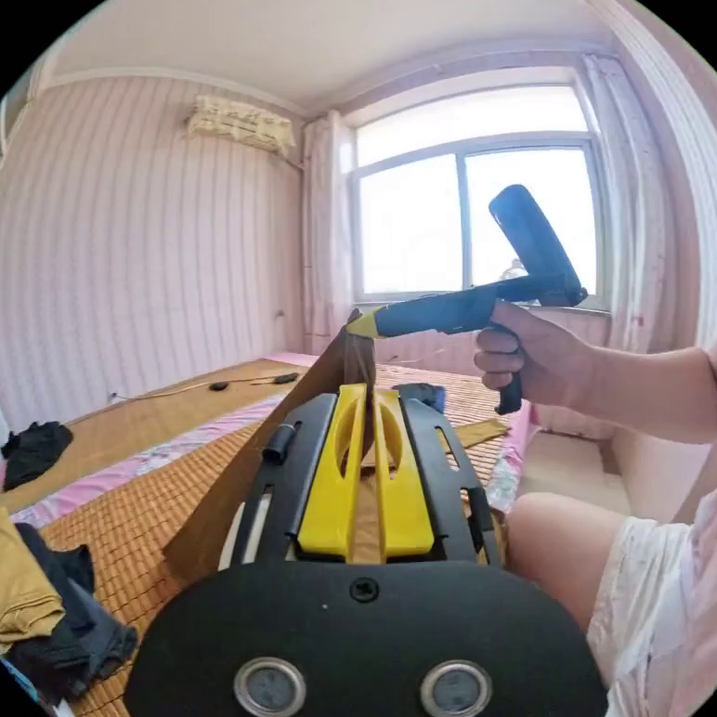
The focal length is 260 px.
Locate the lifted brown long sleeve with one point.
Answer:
(241, 478)

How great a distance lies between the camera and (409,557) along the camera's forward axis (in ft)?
0.179

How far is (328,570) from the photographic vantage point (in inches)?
1.78

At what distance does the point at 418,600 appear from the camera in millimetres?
38

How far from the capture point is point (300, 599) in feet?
0.127

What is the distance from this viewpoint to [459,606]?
35 millimetres

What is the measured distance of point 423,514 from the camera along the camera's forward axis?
0.063m

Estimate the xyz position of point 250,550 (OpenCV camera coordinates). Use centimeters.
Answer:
(-2.9, 4.9, 5.4)

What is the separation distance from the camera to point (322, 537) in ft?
0.189

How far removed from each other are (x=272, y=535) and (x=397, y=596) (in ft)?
0.117

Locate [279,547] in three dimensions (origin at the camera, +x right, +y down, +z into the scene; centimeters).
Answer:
(-2.1, 4.7, 5.4)

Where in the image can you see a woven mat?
[139, 525]

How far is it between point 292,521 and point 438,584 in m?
0.041

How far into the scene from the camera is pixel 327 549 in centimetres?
5.5

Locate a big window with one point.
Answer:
(474, 218)
